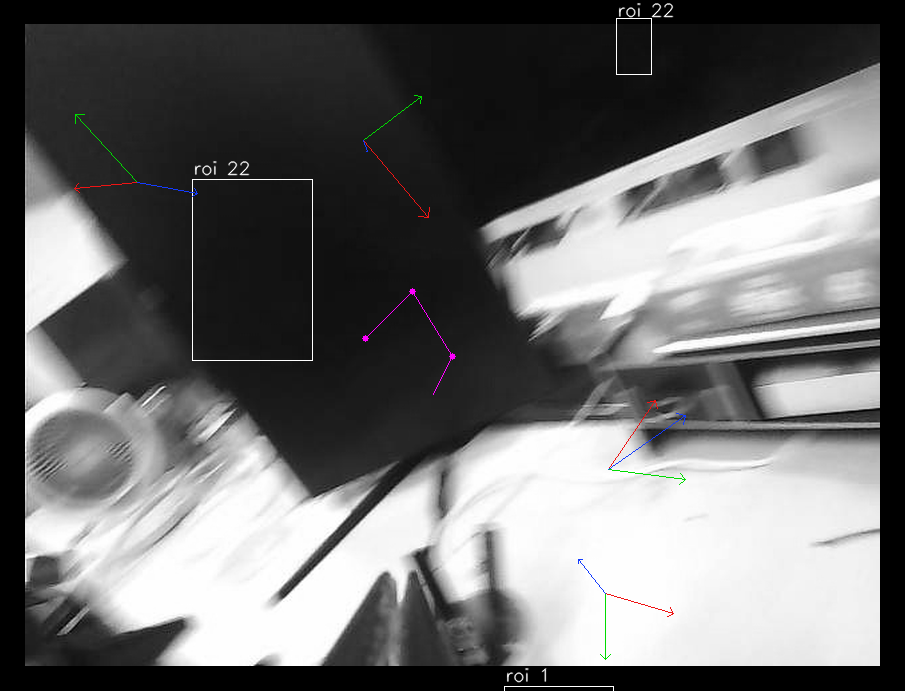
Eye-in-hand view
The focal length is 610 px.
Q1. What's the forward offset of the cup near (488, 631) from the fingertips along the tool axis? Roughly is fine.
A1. about 165 millimeters

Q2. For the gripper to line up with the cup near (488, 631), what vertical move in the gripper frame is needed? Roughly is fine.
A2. 265 millimeters down

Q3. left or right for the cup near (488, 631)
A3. right

